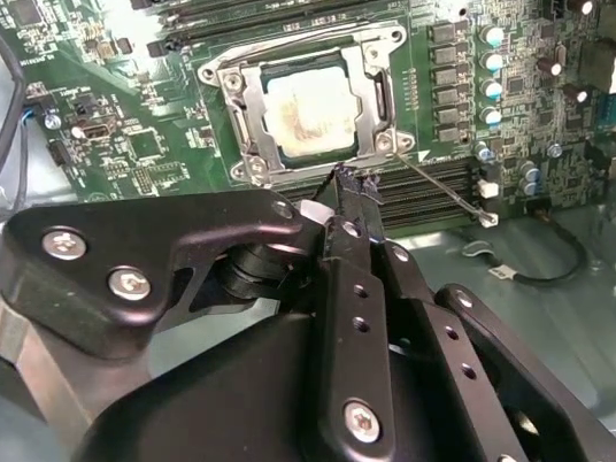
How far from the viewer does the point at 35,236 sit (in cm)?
6.8

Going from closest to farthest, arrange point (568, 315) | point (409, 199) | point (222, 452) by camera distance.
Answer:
point (222, 452) < point (568, 315) < point (409, 199)

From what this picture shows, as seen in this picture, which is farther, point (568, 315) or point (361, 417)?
point (568, 315)

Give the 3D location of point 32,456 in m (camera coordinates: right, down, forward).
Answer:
(-0.124, 0.101, 0.206)

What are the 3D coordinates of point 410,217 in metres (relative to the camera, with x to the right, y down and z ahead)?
(0.062, -0.008, 0.273)

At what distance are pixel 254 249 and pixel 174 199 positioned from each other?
0.023 meters

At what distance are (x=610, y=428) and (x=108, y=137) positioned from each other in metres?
0.263

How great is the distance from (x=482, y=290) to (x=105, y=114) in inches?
8.59

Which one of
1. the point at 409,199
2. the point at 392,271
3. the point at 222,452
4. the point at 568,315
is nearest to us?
the point at 222,452

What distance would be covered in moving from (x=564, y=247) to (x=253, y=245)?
20.7cm

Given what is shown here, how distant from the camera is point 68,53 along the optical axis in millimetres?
220

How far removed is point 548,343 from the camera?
20.4 centimetres

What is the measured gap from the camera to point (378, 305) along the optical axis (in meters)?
0.092

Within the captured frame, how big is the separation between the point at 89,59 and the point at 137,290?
0.644 ft

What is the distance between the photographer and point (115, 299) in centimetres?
6.6

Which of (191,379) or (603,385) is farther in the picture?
(603,385)

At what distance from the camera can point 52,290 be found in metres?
0.064

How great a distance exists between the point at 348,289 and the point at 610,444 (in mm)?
59

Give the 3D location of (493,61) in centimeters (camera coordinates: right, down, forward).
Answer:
(8.9, -8.1, 21.5)

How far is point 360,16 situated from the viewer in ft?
0.689

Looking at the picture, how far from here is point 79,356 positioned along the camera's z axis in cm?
6.7

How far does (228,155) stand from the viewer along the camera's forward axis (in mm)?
251

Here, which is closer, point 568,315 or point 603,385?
point 603,385
